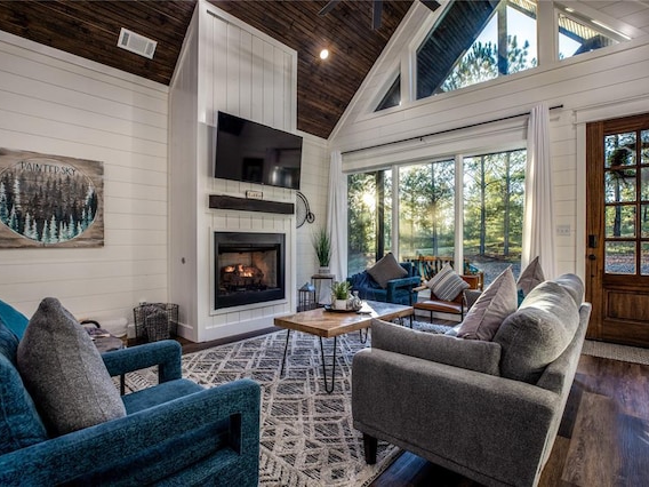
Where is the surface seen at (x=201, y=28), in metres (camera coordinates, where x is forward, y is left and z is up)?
(3.90, 1.32, 2.33)

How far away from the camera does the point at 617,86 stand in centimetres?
364

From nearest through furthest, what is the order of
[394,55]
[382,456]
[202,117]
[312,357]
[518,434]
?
[518,434] → [382,456] → [312,357] → [202,117] → [394,55]

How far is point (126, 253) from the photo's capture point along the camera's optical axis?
4.17 meters

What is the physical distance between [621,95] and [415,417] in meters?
4.16

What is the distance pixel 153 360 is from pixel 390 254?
3.75m

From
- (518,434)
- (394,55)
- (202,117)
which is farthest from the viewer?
(394,55)

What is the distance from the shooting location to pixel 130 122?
4.19m

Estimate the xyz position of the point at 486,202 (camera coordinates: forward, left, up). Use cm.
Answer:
(474, -220, 55)

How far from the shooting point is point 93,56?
12.7ft

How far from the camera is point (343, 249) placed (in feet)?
20.0

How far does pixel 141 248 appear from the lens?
4288 mm

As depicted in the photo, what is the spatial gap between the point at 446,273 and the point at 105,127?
419 cm

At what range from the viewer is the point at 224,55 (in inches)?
164

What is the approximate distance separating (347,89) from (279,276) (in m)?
3.27

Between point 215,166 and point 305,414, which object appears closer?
point 305,414

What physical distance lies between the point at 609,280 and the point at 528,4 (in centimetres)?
348

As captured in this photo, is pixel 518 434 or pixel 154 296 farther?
pixel 154 296

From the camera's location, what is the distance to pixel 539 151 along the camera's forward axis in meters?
4.01

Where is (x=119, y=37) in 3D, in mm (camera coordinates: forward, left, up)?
(3807, 2137, 2155)

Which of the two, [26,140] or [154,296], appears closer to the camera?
[26,140]

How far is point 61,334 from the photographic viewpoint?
3.60 feet

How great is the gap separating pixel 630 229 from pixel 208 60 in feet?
16.1
